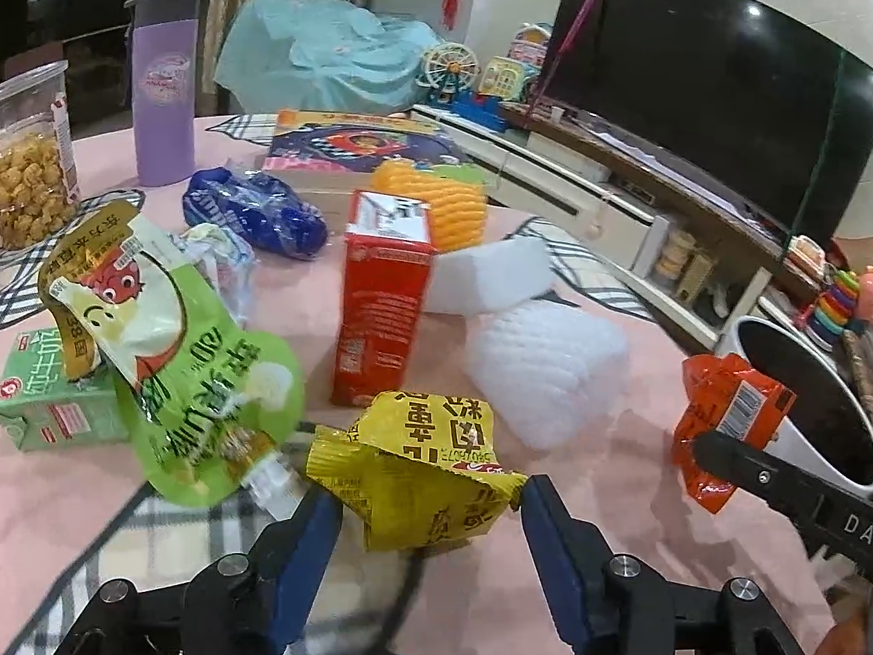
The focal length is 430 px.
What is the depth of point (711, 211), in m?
1.003
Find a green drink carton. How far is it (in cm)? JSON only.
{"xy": [73, 422], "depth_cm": 13.4}
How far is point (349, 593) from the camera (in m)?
0.133
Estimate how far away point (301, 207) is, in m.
0.251
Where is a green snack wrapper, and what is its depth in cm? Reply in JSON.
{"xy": [207, 394], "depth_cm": 13.5}
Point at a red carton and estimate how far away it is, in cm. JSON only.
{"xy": [388, 250], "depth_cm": 14.1}
